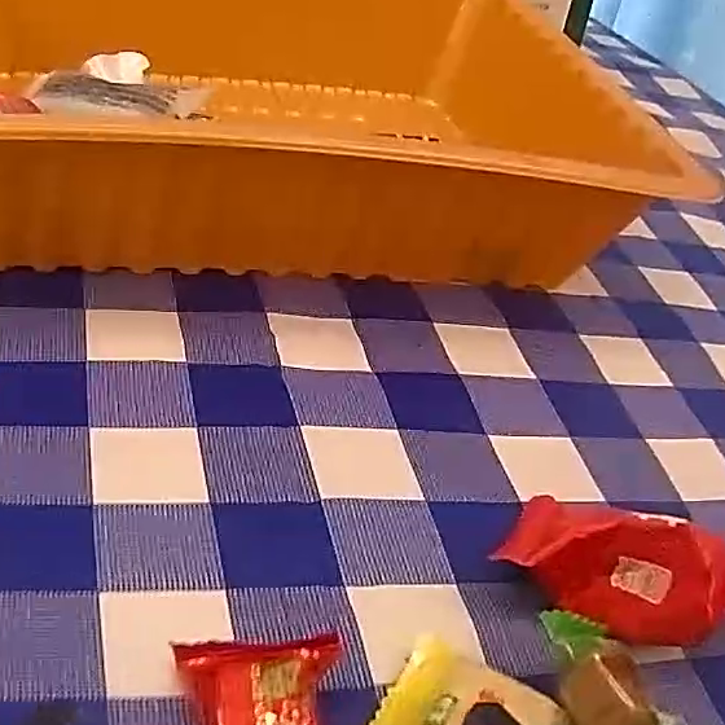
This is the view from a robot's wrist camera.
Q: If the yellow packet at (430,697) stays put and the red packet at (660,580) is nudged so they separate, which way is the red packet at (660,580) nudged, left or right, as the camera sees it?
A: right
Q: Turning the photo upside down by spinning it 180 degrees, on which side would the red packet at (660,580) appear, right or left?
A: left
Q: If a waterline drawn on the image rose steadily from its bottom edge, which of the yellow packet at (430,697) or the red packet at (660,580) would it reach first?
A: the yellow packet
